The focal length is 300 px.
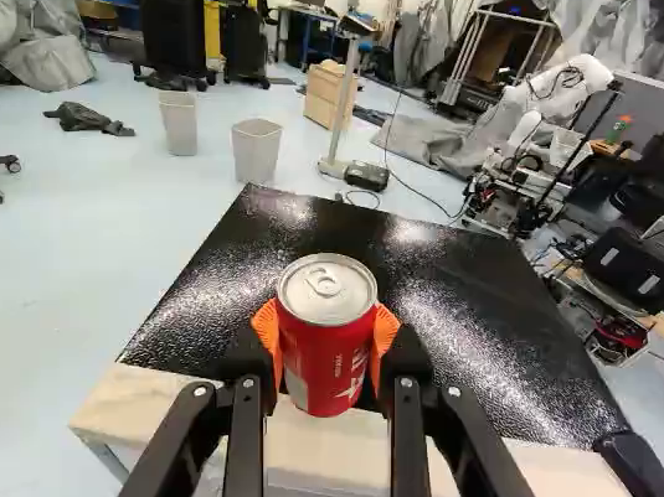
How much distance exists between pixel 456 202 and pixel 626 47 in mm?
1989

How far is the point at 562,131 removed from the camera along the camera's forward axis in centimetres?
206.1

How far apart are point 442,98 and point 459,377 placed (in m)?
5.596

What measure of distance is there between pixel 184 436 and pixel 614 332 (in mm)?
1778

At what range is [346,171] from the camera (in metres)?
2.471

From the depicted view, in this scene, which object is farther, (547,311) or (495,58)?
(495,58)

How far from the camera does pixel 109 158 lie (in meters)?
2.071

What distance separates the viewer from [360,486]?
203 mm

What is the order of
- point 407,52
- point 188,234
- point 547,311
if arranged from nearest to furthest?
point 547,311 → point 188,234 → point 407,52

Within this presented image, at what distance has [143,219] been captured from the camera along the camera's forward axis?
161.8cm

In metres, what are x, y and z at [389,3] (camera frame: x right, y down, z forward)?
(1.275, -5.502, 6.851)

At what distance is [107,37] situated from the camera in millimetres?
4530

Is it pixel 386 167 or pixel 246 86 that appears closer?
pixel 386 167

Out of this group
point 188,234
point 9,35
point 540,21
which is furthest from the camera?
point 540,21

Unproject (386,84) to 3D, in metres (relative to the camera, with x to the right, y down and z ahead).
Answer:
(1.181, -3.547, 6.615)

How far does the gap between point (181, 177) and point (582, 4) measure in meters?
5.194

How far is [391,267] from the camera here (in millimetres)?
404

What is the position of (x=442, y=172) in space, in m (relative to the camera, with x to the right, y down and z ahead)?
(1.124, -0.765, 3.075)

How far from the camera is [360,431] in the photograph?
232 mm

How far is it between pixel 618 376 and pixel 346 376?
6.208 ft

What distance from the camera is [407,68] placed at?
6.675 m

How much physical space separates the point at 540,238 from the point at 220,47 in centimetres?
480.2

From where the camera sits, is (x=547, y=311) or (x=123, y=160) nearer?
(x=547, y=311)
